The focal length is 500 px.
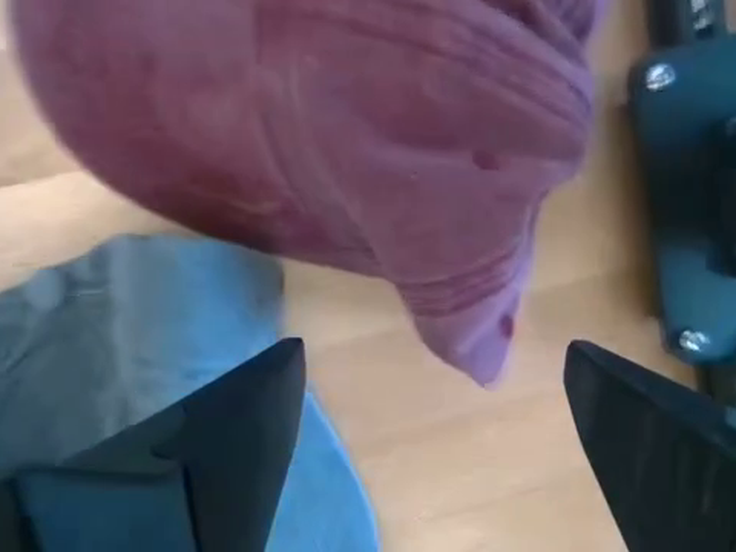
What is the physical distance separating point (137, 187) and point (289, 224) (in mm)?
62

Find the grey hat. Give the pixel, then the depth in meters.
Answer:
(78, 368), 0.207 meters

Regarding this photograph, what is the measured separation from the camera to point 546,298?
211 mm

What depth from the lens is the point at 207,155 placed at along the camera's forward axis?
18.3 centimetres

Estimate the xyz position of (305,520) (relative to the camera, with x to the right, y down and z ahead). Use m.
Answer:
(-0.027, 0.108, 0.221)

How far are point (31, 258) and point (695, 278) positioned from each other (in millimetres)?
263

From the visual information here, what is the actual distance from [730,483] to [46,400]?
0.759 feet

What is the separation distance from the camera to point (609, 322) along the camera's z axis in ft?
0.699

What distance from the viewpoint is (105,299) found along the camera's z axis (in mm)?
202

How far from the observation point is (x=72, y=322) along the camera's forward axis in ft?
0.670

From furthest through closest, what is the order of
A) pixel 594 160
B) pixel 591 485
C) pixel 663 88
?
pixel 591 485 → pixel 594 160 → pixel 663 88

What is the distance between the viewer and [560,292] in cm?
21.1

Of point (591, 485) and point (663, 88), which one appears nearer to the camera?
point (663, 88)

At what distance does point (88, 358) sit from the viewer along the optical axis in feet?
0.677

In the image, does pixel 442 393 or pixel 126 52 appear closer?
pixel 126 52

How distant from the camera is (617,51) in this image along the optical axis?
0.634 ft

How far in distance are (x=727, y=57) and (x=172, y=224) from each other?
0.217 metres

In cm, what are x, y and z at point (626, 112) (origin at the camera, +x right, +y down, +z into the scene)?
(10.6, -6.7, 19.7)
